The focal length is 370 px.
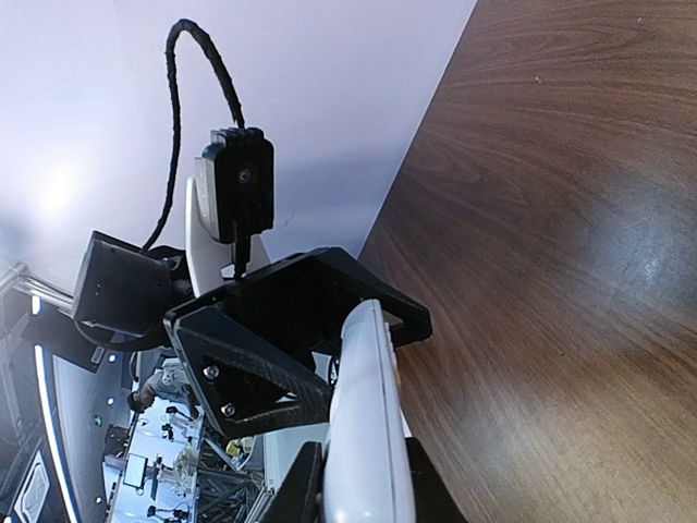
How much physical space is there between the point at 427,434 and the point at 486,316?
5.48 inches

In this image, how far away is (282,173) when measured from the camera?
66.1cm

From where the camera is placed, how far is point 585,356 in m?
0.221

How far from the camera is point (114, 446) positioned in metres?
3.813

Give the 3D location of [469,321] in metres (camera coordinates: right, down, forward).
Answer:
(0.117, 0.063, 0.355)

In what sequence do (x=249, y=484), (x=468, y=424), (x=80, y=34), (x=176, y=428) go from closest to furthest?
(x=468, y=424) → (x=80, y=34) → (x=249, y=484) → (x=176, y=428)

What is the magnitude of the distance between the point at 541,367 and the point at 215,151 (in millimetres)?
267

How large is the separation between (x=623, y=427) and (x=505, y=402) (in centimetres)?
11.2

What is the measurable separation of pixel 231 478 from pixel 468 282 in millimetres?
3635

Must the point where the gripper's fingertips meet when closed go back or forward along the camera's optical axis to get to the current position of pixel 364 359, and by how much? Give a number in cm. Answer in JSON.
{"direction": "forward", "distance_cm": 2.1}

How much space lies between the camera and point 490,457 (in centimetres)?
26.7

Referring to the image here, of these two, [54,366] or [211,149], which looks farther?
[54,366]

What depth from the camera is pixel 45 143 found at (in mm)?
528

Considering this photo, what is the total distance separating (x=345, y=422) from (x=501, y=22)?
0.577 metres

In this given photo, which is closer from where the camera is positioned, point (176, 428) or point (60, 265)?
point (60, 265)

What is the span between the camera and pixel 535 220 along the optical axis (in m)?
0.309

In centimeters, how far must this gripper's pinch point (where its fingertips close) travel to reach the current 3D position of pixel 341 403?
1.6

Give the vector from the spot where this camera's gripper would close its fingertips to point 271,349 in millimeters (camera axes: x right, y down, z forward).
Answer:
(-34, -20, 47)

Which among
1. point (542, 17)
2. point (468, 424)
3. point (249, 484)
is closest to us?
point (468, 424)

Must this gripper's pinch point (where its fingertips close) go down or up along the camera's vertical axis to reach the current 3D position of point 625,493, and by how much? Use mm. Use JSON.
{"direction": "down", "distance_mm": 88}

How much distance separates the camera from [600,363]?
8.16 inches

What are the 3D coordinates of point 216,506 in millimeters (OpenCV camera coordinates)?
(-1340, 2406, 2878)

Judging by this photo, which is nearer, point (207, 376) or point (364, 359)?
point (364, 359)

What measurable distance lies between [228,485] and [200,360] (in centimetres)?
380.3

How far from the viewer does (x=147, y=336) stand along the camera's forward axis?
0.219 meters

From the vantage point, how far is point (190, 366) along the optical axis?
151 mm

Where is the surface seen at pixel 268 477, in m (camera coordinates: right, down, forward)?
(-0.214, 0.550, 0.803)
